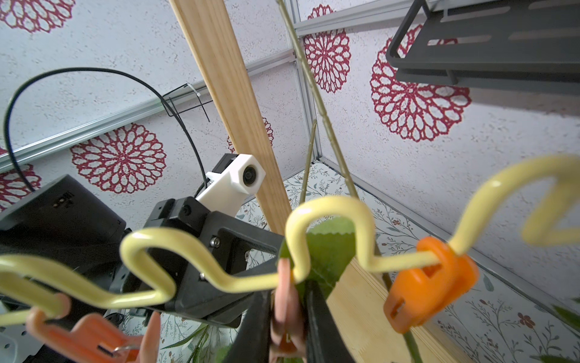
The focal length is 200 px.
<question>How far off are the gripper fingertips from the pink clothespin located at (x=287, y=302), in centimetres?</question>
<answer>Roughly 1.5 centimetres.</answer>
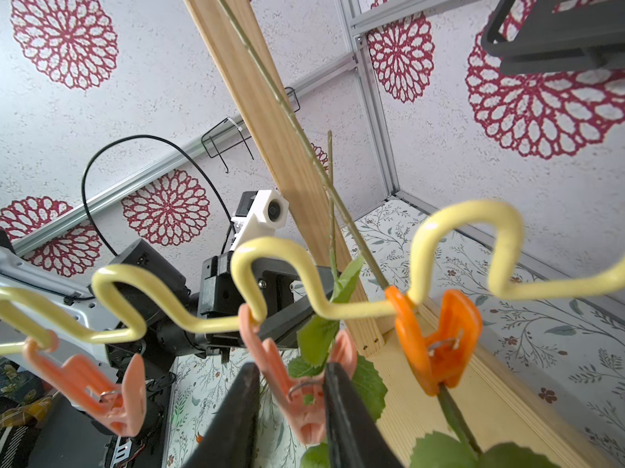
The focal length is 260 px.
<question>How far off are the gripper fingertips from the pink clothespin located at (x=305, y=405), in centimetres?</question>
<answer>Roughly 1.7 centimetres.</answer>
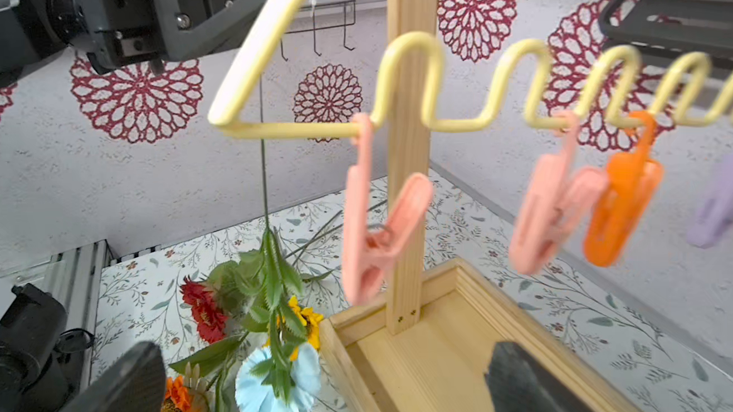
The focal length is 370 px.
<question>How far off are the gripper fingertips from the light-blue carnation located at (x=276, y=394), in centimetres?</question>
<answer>Roughly 29.1 centimetres.</answer>
